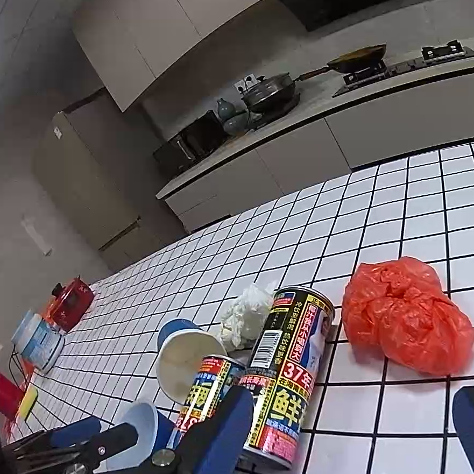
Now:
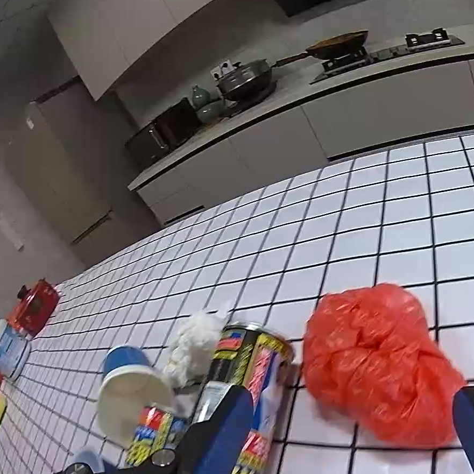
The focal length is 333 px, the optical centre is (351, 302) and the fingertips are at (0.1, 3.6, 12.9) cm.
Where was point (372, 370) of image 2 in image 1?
[398, 311]
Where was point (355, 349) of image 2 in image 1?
[385, 298]
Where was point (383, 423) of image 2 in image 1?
[407, 348]
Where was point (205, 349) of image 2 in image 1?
[258, 313]
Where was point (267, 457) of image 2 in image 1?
[311, 393]
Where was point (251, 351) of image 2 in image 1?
[301, 306]
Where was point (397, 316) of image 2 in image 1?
[416, 276]
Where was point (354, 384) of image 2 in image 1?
[385, 321]
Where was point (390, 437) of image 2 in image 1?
[412, 361]
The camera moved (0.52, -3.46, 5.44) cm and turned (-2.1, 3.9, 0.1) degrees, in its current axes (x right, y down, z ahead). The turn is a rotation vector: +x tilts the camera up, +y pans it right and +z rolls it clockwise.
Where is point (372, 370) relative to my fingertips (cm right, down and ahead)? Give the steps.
Same point in image 1: (398, 311)
Lens distortion: small
Corrected for the turn = (398, 311) rotated by (2.1, -3.9, -0.1) degrees = (375, 299)
Shift in y = 299 - 370 = -71 px
Pixels from centre = 299 - 302 = -3 px
Depth = (focal length * move down - pixels from centre * move ahead) / shift = (333 * (-3.46) - (-3) * 5.44) / (-71) = (-1152.18 - (-16.32)) / (-71) = -1135.86 / (-71) = 16.0 cm
Right of the camera = (x - centre x) * depth / focal length = (372 - 351) * 16.0 / 333 = 1.0 cm
Down from the camera = (y - centre y) * depth / focal length = (370 - 302) * 16.0 / 333 = 3.3 cm
From the fingertips = (right, down, depth) - fingertips = (1.0, 3.3, 16.0) - (0.1, 3.6, 12.9) = (0.9, -0.3, 3.1) cm
Is that point where the fingertips would close? no
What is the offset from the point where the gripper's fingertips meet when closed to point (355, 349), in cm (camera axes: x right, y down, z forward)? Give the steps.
Same point in image 1: (385, 298)
Lens distortion: small
Corrected for the turn = (385, 298) rotated by (2.1, -3.9, -0.1) degrees = (362, 286)
Shift in y = 286 - 349 = -63 px
Pixels from centre = 286 - 302 = -16 px
Depth = (focal length * move down - pixels from centre * move ahead) / shift = (333 * (-3.46) - (-16) * 5.44) / (-63) = (-1152.18 - (-87.04)) / (-63) = -1065.14 / (-63) = 16.9 cm
Right of the camera = (x - centre x) * depth / focal length = (355 - 351) * 16.9 / 333 = 0.2 cm
Down from the camera = (y - centre y) * depth / focal length = (349 - 302) * 16.9 / 333 = 2.4 cm
From the fingertips = (right, down, depth) - fingertips = (0.2, 2.4, 16.9) - (0.1, 3.6, 12.9) = (0.1, -1.2, 4.0) cm
Is that point where the fingertips would close? no
